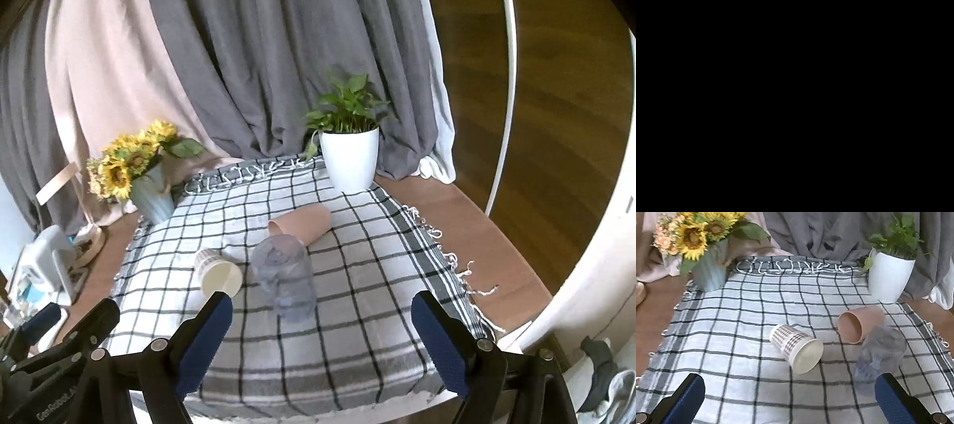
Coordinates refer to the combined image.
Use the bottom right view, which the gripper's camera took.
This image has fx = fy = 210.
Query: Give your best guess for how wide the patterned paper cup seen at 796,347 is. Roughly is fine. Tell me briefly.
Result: Maybe 6 centimetres.
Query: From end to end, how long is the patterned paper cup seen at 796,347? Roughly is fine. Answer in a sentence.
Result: I'd say 10 centimetres.
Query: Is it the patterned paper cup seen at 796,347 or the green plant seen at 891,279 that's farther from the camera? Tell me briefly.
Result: Probably the green plant.
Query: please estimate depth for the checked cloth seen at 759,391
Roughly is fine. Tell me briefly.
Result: Approximately 35 centimetres.
